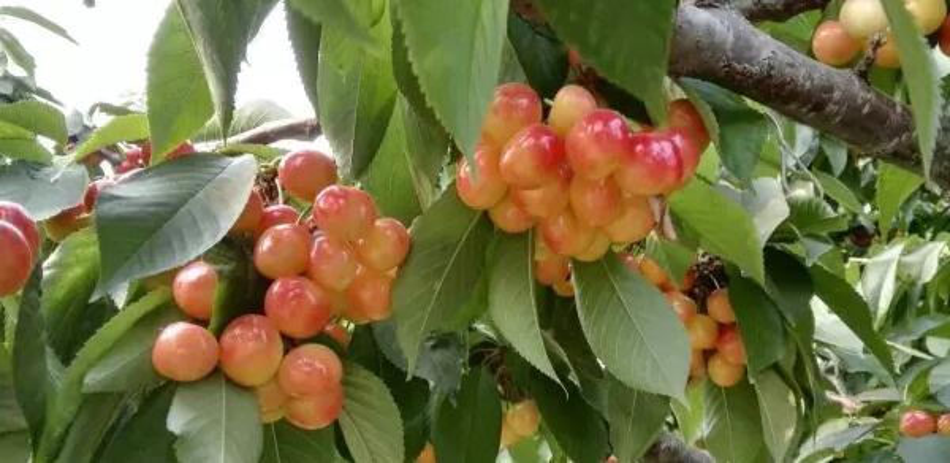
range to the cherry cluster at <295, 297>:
0.554 m
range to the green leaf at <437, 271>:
0.562 m
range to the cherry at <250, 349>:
0.546 m
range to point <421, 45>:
0.380 m
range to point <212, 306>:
0.559 m
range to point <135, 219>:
0.539 m
